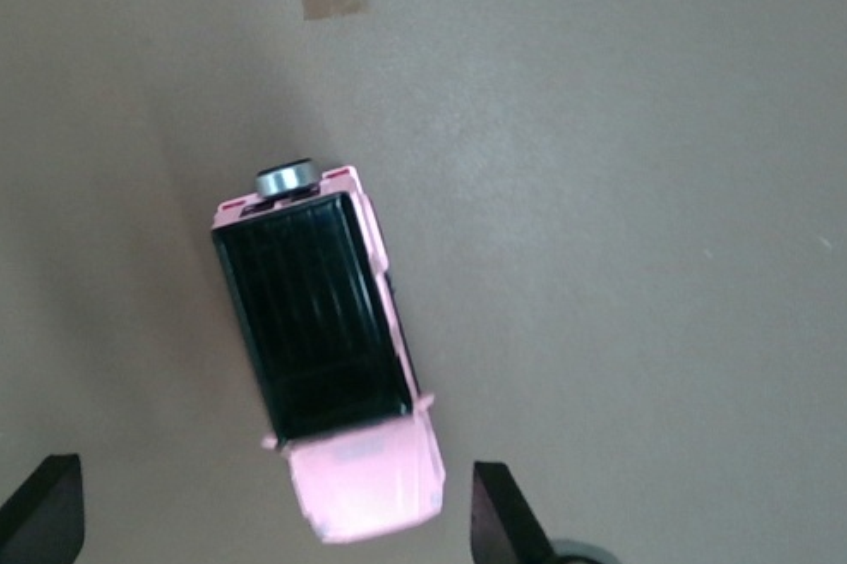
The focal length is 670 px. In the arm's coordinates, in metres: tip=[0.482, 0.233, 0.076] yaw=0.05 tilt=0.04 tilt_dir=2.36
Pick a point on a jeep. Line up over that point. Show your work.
Jeep: pixel (326, 362)
Going straight down, the gripper lands at: (291, 432)
Error right in the picture ≈ 0.010 m
Error up in the picture ≈ 0.022 m
Picture right, in the arm's axes = (cos(yaw), sin(yaw)) = (cos(0.05), sin(0.05)) = (0.999, 0.050)
Picture up, in the arm's axes = (-sin(yaw), cos(yaw)) = (-0.050, 0.999)
Move = error right * picture right + error up * picture up = 0.010 * (0.999, 0.050) + 0.022 * (-0.050, 0.999) = (0.009, 0.022) m
New position = tip + move = (0.482, 0.233) + (0.009, 0.022) = (0.491, 0.255) m
Length of the move = sqrt(0.009^2 + 0.022^2) = 0.024 m
Lined up already (within 0.02 m)? 0.024 >= 0.02, so no
